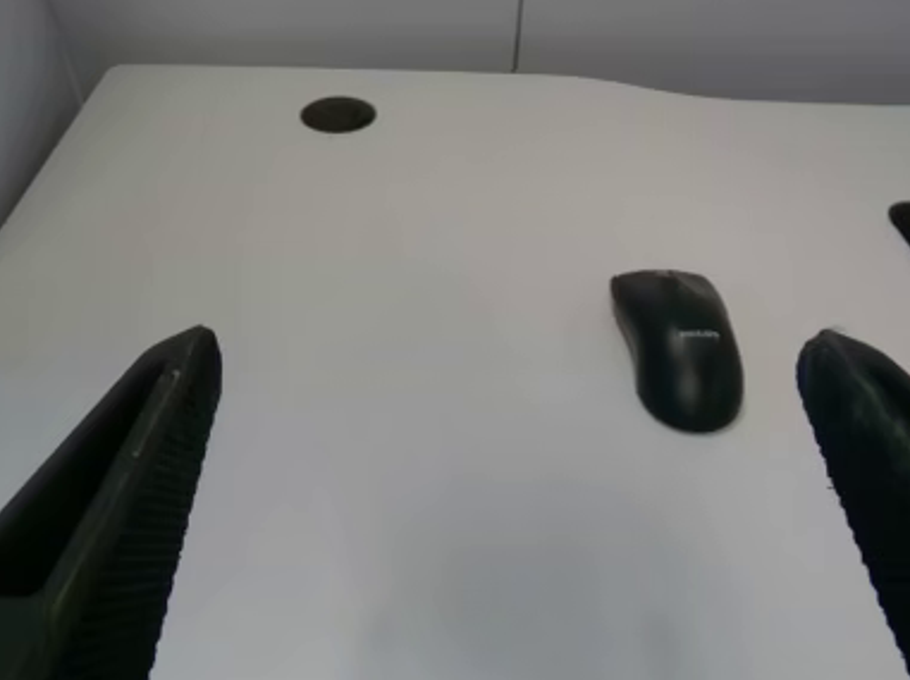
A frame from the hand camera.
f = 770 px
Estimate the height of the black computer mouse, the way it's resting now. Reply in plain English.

It's 3.4 cm tall.

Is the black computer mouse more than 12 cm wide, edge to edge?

no

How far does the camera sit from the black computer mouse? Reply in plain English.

I'd estimate 39.8 cm.

